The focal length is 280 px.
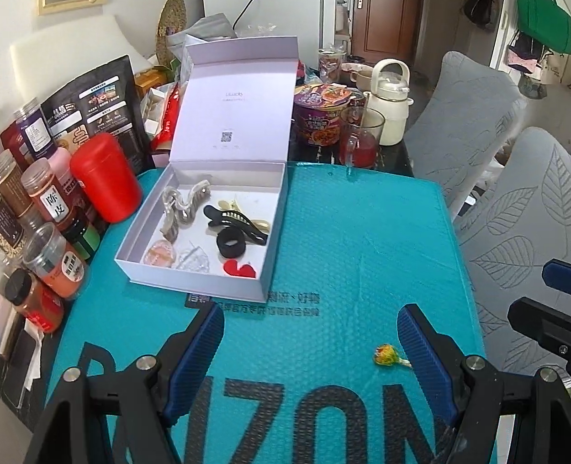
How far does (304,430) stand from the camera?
0.839 feet

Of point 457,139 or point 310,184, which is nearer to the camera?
point 310,184

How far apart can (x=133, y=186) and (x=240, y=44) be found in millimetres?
339

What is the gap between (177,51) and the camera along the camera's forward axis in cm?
60.7

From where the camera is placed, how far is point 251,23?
857mm

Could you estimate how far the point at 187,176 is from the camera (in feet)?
1.669

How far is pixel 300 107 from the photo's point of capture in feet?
1.776

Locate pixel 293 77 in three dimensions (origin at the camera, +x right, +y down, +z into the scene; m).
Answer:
(0.010, -0.287, 0.468)

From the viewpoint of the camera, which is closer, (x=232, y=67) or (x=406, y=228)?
(x=406, y=228)

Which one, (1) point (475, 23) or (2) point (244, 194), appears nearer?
(2) point (244, 194)

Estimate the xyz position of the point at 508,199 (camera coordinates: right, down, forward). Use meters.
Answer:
(0.409, -0.061, 0.396)

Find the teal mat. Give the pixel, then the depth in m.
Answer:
(354,241), 0.419 m

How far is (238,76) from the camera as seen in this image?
483 millimetres

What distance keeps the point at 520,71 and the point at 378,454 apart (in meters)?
2.151

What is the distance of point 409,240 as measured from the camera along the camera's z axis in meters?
0.410

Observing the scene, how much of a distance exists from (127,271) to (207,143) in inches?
10.28

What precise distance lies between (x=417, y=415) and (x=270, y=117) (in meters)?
0.503

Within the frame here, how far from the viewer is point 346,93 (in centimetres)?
55.1
